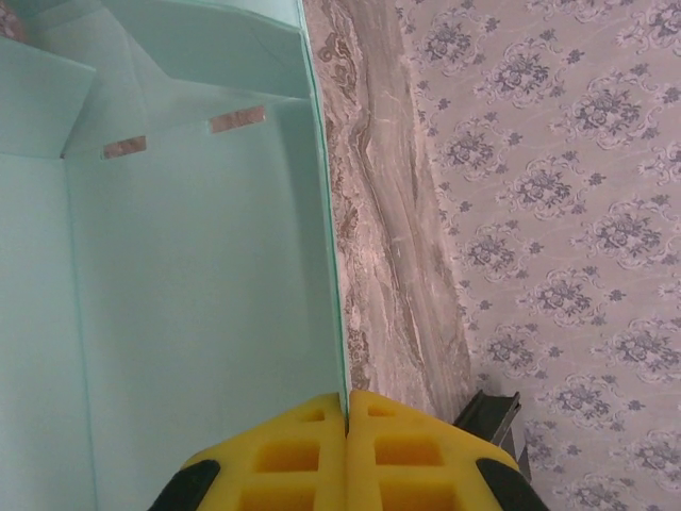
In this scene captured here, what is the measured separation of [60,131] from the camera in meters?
0.145

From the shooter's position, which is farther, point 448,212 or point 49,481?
point 448,212

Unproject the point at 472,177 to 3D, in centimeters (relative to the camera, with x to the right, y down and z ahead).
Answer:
(14.4, -8.7, 45.6)

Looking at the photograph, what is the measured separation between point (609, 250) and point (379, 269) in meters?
0.241

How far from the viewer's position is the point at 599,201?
39.6 centimetres

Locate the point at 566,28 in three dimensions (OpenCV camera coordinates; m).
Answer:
(0.208, -0.211, 0.381)

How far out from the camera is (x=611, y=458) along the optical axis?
435 millimetres

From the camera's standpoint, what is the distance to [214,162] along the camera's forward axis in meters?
0.129

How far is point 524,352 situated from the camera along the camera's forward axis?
18.28 inches

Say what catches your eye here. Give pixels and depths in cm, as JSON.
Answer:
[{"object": "raised panel", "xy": [201, 298], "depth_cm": 13.7}]

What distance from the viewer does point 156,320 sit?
143 mm

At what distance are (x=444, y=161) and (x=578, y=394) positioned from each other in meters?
0.292

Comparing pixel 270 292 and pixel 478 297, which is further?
pixel 478 297

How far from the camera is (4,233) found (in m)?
0.136

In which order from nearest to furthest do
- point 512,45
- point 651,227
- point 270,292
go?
point 270,292
point 651,227
point 512,45

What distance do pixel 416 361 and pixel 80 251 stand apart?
0.279m

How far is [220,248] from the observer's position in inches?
5.20

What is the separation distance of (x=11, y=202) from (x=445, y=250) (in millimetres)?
374
